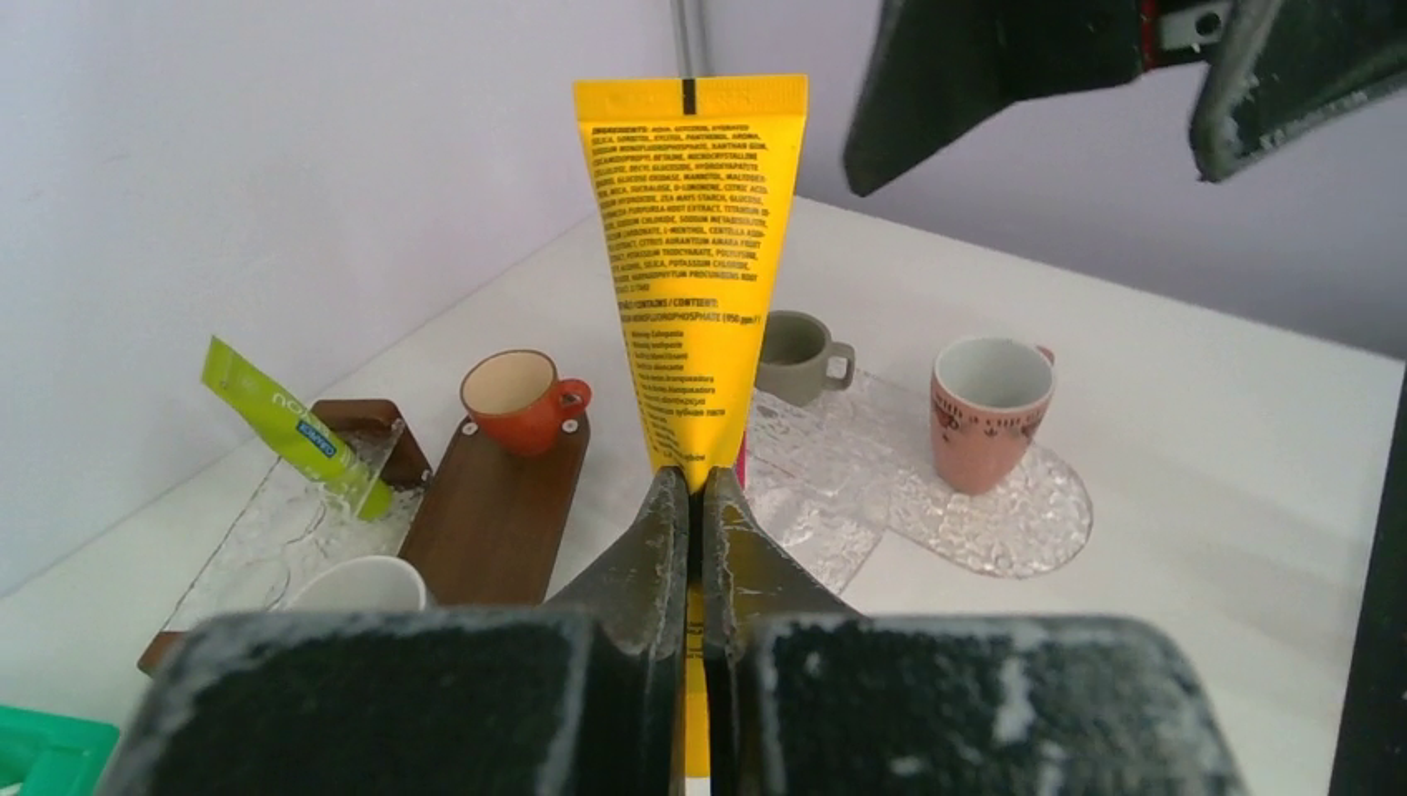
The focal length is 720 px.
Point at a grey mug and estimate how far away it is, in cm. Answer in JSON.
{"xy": [798, 347], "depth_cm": 53.9}
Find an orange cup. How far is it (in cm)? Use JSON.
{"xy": [520, 402], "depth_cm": 48.3}
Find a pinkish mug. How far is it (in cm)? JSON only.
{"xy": [994, 372], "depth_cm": 44.2}
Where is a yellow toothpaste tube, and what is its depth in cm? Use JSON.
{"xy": [691, 141], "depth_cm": 13.6}
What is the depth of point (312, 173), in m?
0.540
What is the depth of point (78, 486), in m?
0.496
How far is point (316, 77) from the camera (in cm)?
51.8
